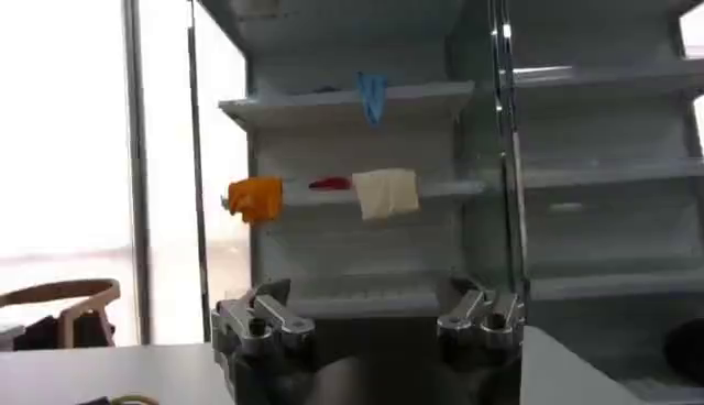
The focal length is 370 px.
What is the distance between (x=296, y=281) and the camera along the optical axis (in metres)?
1.52

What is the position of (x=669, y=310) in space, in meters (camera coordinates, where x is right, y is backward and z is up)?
(1.234, -1.423, -0.399)

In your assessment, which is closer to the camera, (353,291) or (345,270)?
(353,291)

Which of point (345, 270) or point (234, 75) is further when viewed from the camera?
point (234, 75)

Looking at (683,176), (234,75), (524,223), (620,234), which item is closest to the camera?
(524,223)

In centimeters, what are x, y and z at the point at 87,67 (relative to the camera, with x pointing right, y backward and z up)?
(-144.6, -193.6, 76.1)

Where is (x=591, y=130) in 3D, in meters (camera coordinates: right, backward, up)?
(1.009, -1.553, 0.340)

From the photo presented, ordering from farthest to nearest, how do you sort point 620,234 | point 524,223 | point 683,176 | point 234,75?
point 234,75 > point 620,234 > point 683,176 > point 524,223

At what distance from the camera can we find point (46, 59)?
1950mm

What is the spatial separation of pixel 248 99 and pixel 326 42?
54.4 cm

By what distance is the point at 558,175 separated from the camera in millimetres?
1160

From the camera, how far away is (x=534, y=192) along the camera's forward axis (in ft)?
4.89

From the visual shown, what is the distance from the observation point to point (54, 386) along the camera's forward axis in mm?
535

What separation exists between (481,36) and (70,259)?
2.24 meters

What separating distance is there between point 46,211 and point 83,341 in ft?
2.77

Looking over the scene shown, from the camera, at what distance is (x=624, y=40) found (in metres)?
1.55

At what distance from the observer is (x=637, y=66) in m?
1.17

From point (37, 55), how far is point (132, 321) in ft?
4.99

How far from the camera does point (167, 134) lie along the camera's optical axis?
1.89 m

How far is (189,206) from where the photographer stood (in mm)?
1861

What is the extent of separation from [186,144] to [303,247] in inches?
34.00

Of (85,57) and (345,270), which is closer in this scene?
(345,270)

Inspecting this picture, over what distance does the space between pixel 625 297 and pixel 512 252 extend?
747 millimetres
